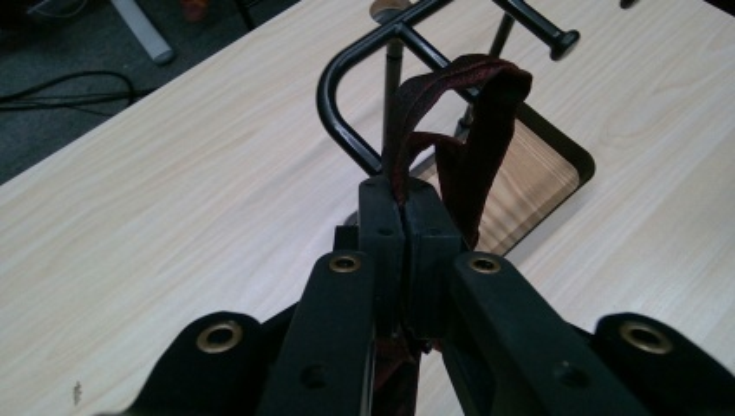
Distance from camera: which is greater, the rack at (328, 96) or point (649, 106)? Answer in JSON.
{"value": "point (649, 106)"}
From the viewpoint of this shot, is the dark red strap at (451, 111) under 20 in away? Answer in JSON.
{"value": true}
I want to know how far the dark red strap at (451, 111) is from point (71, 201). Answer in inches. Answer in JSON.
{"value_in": 14.4}
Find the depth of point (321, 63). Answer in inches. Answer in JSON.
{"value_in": 15.6}
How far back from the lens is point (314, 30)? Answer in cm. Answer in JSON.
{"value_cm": 41.5}
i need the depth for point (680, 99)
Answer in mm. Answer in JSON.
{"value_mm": 357}
